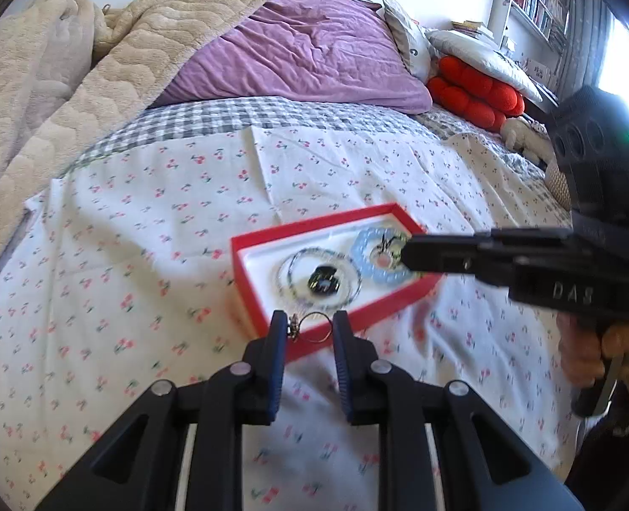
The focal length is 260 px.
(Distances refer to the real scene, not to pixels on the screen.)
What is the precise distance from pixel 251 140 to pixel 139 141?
0.178 m

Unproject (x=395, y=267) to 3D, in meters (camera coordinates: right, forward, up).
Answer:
(0.073, 0.227, -0.010)

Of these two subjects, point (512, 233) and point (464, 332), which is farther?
point (464, 332)

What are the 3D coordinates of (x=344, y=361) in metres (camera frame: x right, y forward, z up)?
(0.011, 0.085, -0.037)

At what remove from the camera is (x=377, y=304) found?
0.601ft

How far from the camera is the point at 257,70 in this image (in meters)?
0.460

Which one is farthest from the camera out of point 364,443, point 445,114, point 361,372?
point 445,114

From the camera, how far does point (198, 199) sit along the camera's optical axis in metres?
0.282

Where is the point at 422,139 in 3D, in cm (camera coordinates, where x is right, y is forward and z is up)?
(22.8, 47.4, 24.2)

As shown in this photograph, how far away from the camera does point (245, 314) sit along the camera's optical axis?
21.2 centimetres

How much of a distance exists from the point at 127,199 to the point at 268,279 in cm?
22.2

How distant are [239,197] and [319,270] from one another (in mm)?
165

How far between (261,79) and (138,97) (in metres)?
0.268

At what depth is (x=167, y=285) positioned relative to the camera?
19.4 centimetres

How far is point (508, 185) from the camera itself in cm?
42.4

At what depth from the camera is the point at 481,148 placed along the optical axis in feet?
1.539

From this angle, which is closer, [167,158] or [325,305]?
[325,305]

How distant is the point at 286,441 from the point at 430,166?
0.466 metres

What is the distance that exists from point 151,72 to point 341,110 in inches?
16.38

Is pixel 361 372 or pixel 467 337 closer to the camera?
pixel 361 372

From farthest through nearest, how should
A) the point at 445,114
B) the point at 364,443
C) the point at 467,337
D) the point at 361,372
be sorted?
1. the point at 445,114
2. the point at 467,337
3. the point at 364,443
4. the point at 361,372

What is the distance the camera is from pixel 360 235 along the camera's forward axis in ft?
0.798

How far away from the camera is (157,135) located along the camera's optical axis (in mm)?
311
